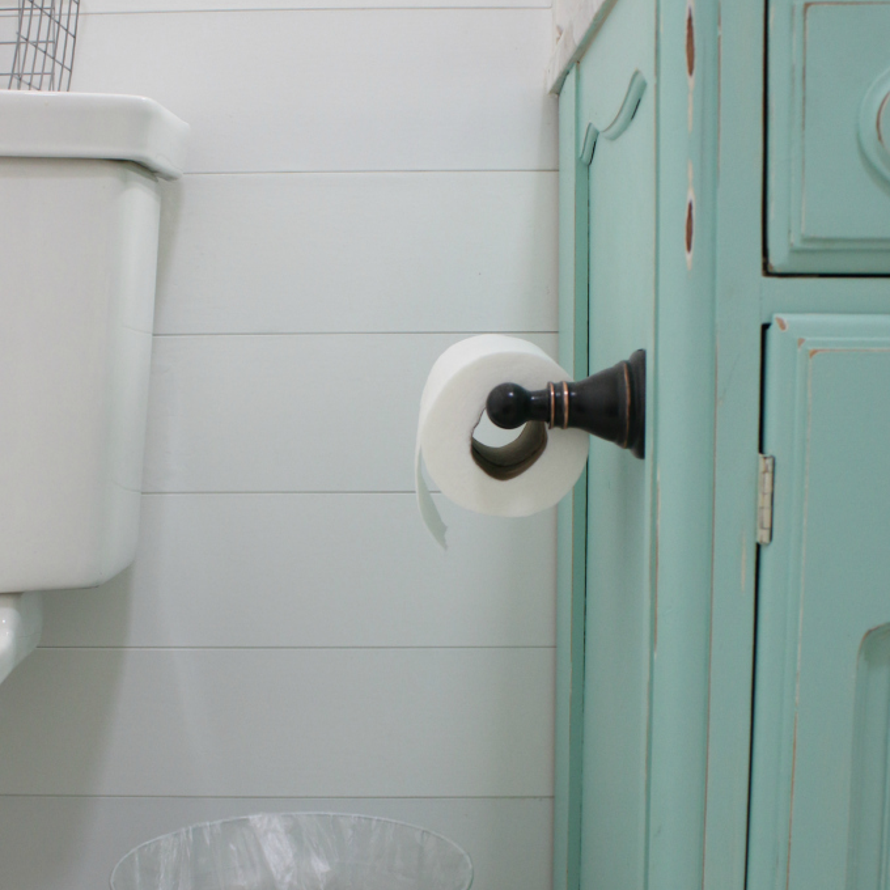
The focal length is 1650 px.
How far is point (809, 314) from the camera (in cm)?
88.4
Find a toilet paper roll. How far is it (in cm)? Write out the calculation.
Location: (496, 465)
Edges: (480, 335), (499, 515)
Size in pixels = √((499 - 480)² + (515 - 335)²) = 181 px
Physical size ≈ 10.6 cm
Depth = focal length × physical size / size in pixels = 1650 × 10.6 / 181 = 96.6 cm
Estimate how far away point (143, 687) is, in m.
1.342
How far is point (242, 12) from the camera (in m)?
1.275
